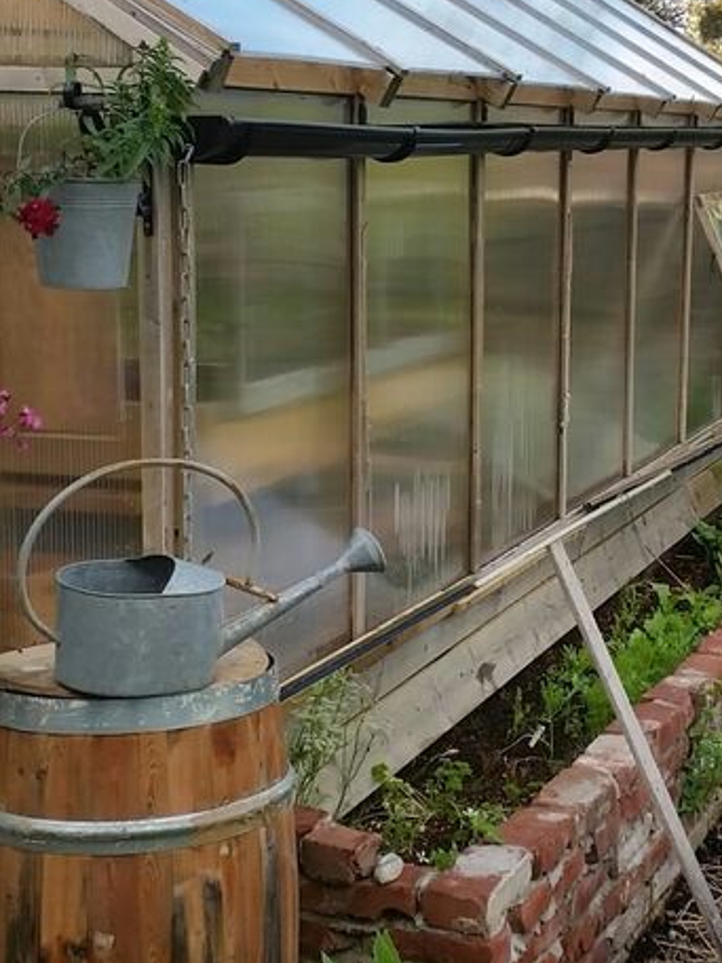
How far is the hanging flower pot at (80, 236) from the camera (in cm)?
353.9
